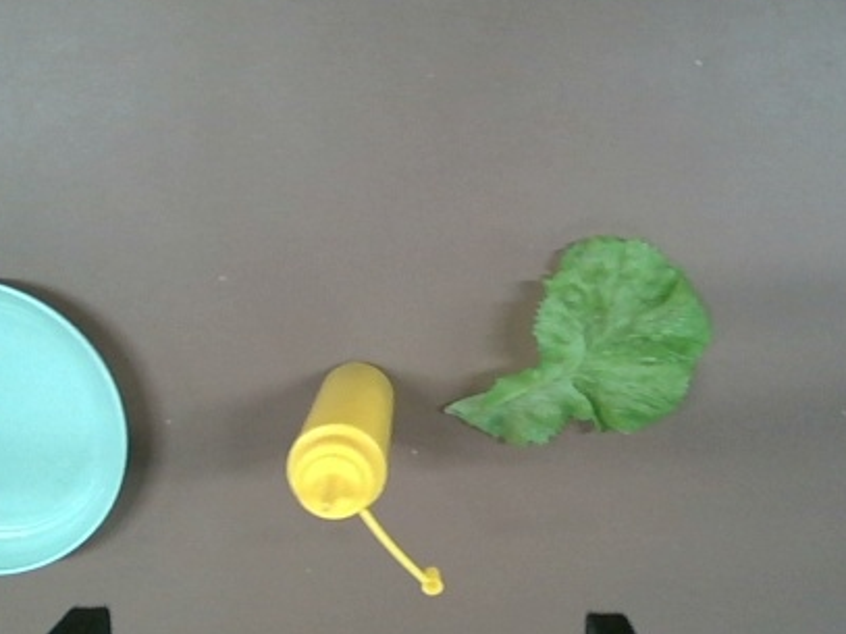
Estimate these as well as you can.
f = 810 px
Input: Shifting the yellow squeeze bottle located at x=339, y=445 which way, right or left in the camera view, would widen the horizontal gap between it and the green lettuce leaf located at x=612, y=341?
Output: left
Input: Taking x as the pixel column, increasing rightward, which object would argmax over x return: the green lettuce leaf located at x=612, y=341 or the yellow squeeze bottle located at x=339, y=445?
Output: the green lettuce leaf
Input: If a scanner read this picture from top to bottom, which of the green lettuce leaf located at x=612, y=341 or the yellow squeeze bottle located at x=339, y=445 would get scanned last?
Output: the yellow squeeze bottle
